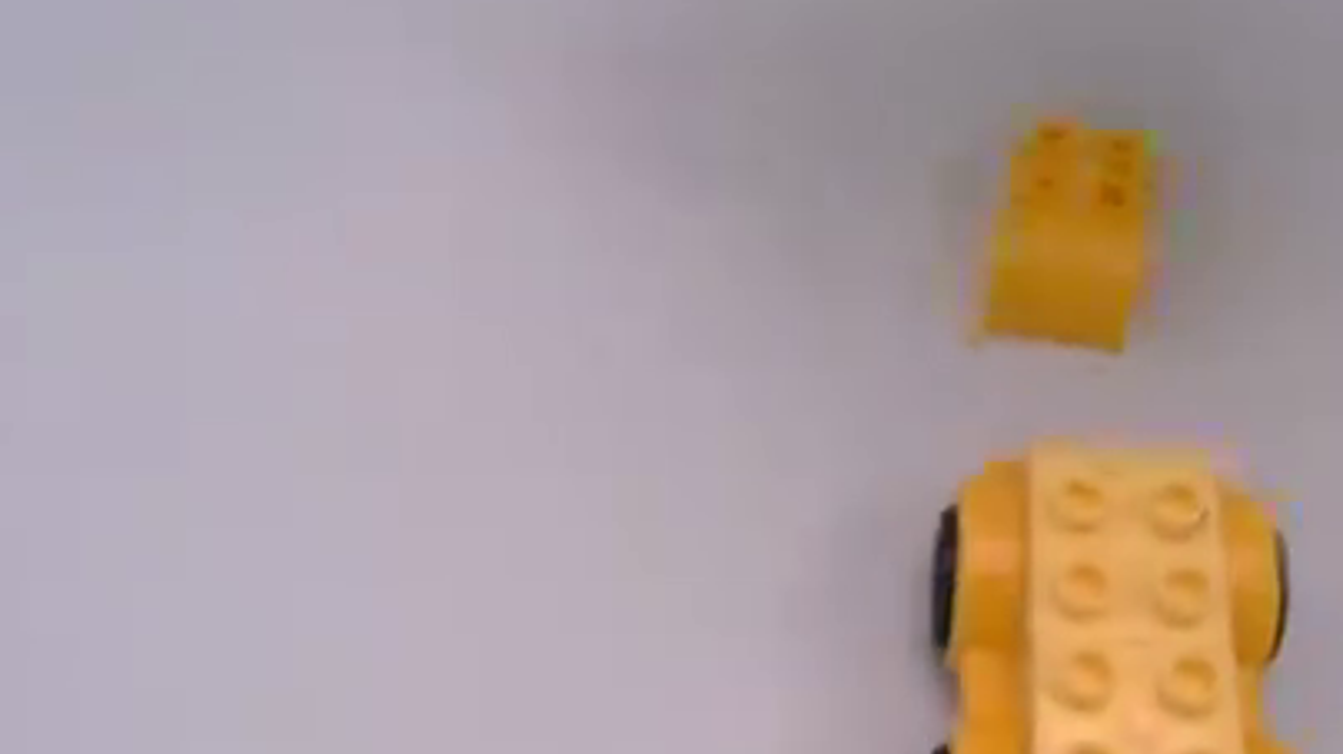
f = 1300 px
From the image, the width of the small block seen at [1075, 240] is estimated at 0.033 meters.
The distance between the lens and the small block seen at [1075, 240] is 0.277 meters.
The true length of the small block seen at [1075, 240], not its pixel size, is 0.050 meters.
